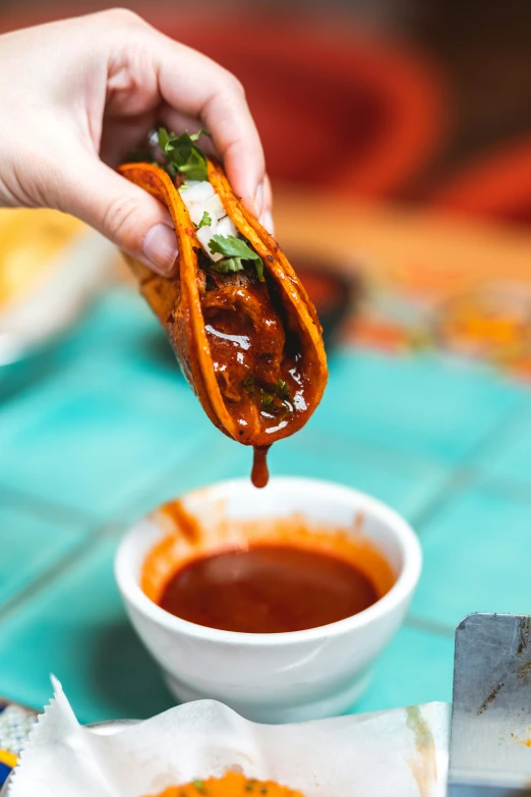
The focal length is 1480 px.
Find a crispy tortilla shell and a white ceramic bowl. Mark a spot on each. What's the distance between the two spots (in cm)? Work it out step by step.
Crispy tortilla shell: at (189, 302), depth ≈ 47.3 cm
White ceramic bowl: at (274, 658), depth ≈ 48.3 cm
Offset across the image ≈ 11.8 cm
Depth offset = 48.3 − 47.3 = 1.0 cm
Total distance = √(offset across the image² + depth offset²) = √(11.8² + 1.0²) = 11.8 cm
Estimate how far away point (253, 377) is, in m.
0.493
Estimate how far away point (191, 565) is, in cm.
55.7
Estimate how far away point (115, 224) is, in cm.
53.0
